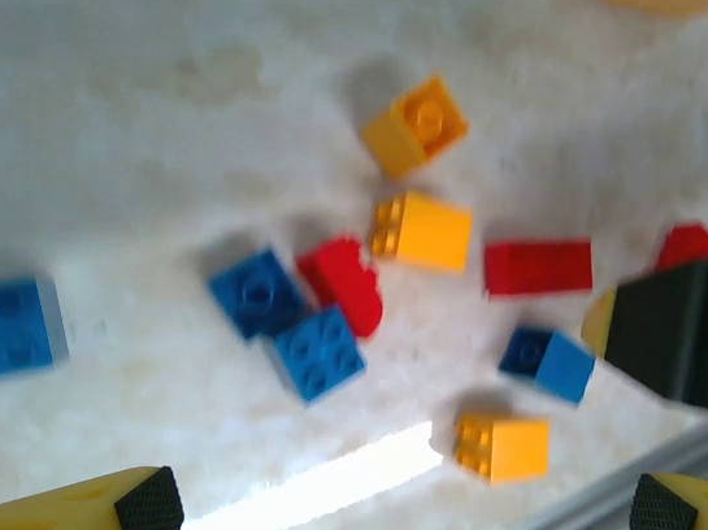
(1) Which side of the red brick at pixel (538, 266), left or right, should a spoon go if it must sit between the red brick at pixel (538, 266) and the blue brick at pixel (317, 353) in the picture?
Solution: Left.
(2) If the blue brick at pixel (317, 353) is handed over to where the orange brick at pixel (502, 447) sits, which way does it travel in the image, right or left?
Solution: Right.
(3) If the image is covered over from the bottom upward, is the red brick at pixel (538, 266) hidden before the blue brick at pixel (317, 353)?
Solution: No.
